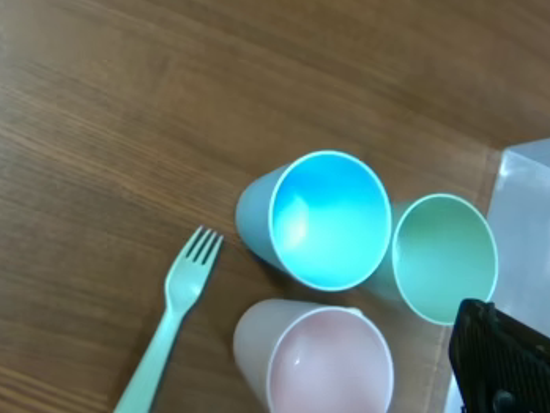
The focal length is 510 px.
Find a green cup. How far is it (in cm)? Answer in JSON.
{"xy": [437, 270], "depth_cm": 33.5}
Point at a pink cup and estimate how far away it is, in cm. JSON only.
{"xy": [314, 363], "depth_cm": 29.2}
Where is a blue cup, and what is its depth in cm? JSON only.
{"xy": [314, 207], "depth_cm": 35.2}
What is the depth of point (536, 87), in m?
0.447
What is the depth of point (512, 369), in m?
0.076
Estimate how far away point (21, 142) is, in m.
0.319
